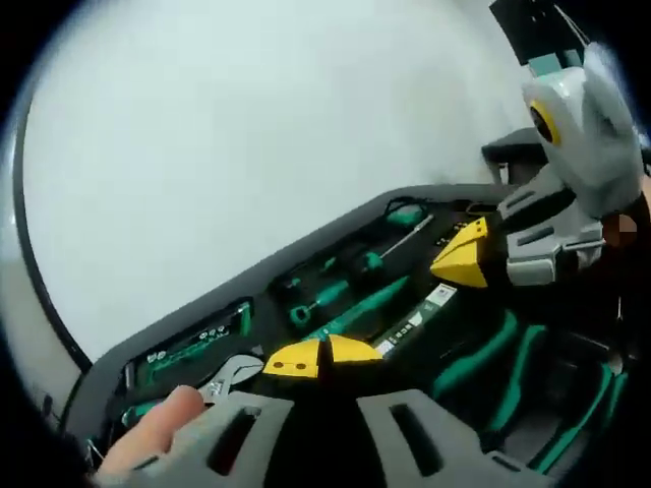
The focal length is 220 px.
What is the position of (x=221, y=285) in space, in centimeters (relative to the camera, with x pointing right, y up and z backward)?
(-25.4, -9.7, -45.2)

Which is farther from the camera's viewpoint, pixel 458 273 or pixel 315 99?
pixel 315 99

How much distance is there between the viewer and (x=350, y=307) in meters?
0.170

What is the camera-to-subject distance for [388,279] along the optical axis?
0.183 m

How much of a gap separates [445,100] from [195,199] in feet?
3.112

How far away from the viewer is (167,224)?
0.387 m

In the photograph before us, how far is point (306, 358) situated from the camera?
0.267 feet

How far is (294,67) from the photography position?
16.74 inches

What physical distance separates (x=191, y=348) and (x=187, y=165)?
1.285 ft

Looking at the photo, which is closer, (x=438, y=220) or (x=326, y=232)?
(x=438, y=220)

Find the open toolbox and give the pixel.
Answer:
[218,306]

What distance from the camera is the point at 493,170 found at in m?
0.838

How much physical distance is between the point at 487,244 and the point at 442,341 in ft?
0.224

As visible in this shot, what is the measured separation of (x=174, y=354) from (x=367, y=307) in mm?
228

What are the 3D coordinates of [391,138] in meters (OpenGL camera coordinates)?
(0.186, 0.320, -0.582)

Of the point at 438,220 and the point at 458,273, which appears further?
the point at 438,220

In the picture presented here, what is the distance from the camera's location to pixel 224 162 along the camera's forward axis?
16.50 inches

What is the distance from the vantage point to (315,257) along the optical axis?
297 millimetres
